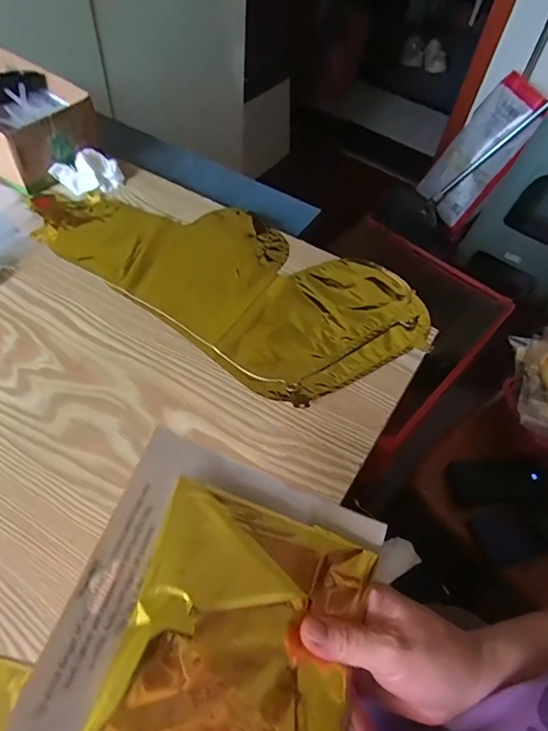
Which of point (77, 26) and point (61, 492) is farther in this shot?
point (77, 26)

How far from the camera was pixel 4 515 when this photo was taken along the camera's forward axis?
0.333 metres

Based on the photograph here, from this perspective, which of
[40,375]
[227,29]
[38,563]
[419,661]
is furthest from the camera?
[227,29]

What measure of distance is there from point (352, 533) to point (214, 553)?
0.096 meters

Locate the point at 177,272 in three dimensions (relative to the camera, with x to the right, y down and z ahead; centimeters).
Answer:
(-11.0, -10.0, 53.1)

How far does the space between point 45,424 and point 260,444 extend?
0.188 m

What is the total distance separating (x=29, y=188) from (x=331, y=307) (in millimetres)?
398

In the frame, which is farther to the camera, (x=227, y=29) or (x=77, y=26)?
(x=227, y=29)

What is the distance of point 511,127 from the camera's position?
5.877 feet

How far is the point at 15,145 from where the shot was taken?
1.799 feet

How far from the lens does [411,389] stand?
828 mm

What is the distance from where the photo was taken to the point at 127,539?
0.742 feet

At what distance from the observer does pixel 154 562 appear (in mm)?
222

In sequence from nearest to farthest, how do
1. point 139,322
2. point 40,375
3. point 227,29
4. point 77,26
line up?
point 40,375
point 139,322
point 77,26
point 227,29

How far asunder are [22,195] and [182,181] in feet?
0.674

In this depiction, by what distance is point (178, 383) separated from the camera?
42.3 centimetres

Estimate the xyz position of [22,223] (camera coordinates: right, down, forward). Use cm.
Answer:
(-29.2, -16.0, 55.0)

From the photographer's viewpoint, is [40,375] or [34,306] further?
[34,306]

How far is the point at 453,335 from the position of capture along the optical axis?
897 mm

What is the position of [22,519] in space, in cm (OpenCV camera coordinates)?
(-19.4, 12.0, 33.2)

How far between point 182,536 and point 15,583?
0.549ft

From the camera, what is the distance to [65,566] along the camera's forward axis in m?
0.311

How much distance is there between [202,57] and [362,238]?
0.620 m
